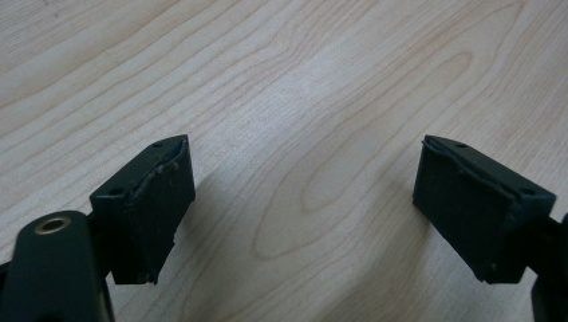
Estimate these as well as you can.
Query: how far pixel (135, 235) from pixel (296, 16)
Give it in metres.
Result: 0.120
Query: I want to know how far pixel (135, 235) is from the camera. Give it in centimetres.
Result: 6.3
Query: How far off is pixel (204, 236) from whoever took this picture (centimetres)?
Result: 9.6
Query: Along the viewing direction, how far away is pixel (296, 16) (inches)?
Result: 5.5
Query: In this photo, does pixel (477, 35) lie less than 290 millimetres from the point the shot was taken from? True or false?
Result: true
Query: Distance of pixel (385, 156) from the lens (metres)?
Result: 0.109
